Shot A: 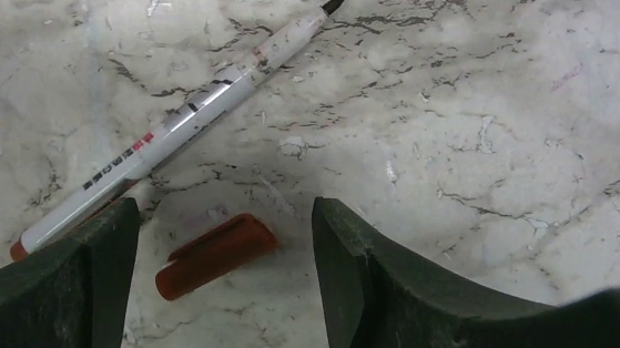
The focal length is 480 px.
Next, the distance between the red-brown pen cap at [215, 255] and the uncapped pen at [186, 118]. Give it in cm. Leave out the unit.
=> 4.7
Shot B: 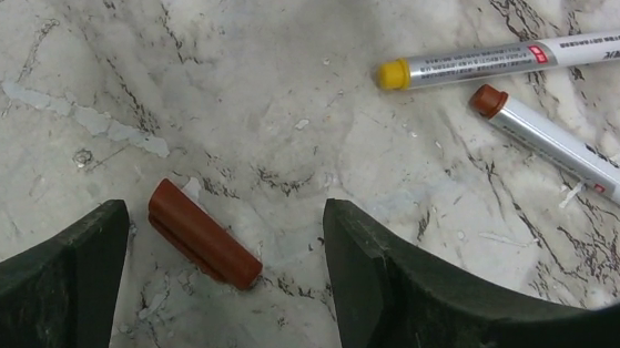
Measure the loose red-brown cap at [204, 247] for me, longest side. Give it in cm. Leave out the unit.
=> 4.3
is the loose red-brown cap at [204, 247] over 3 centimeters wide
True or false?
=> False
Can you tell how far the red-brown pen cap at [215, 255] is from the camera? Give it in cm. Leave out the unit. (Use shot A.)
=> 15.7
